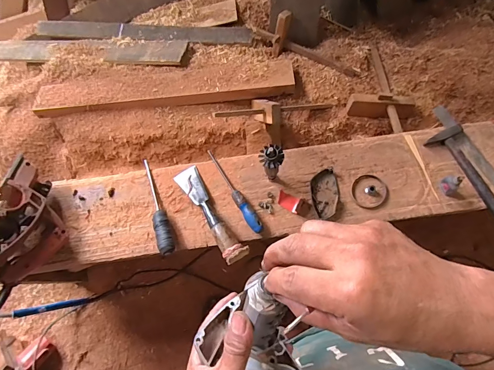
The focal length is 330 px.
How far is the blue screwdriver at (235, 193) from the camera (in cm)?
74.2
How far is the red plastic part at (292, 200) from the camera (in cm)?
71.3
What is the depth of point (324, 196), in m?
0.721
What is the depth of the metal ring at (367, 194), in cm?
72.5
